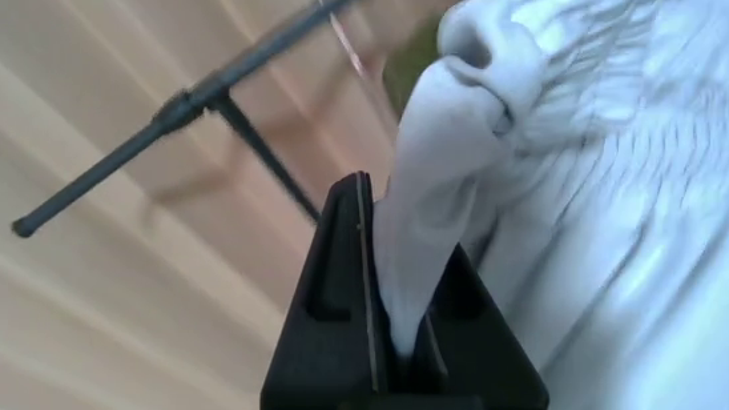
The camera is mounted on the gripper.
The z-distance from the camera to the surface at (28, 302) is 69.6cm.
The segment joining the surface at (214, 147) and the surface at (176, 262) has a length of 22.8cm.
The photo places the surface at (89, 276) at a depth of 69.9cm.
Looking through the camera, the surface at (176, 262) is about 72.3cm away.
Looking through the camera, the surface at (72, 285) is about 69.8cm away.
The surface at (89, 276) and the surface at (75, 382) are 29.8cm apart.
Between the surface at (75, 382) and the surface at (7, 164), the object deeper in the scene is the surface at (75, 382).
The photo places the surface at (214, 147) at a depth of 63.4cm.
